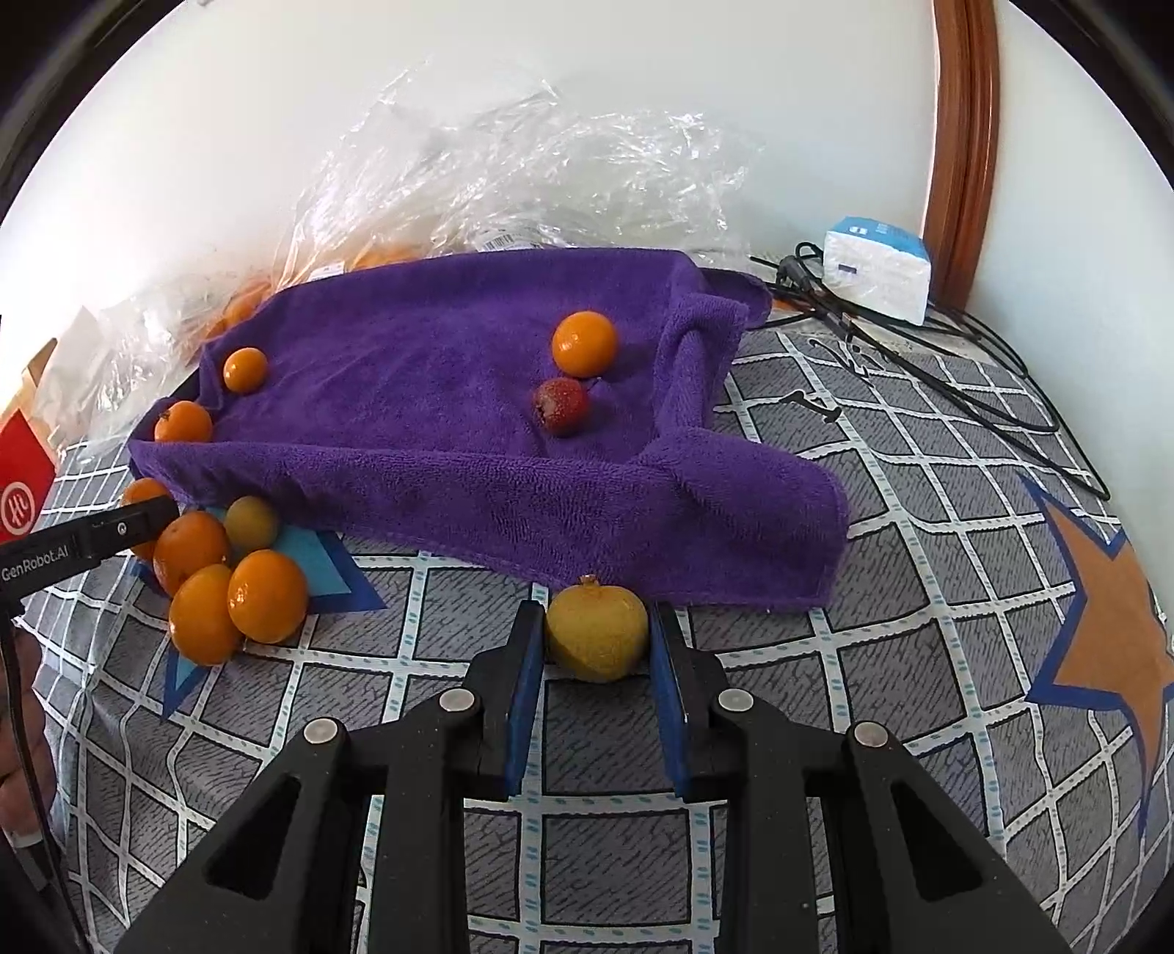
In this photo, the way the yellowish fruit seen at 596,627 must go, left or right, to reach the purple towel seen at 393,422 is left.
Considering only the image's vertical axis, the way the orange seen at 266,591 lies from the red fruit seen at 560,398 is down.
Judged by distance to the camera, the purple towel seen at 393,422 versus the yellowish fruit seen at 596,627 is farther.
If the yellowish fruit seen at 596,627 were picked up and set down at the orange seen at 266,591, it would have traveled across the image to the left.
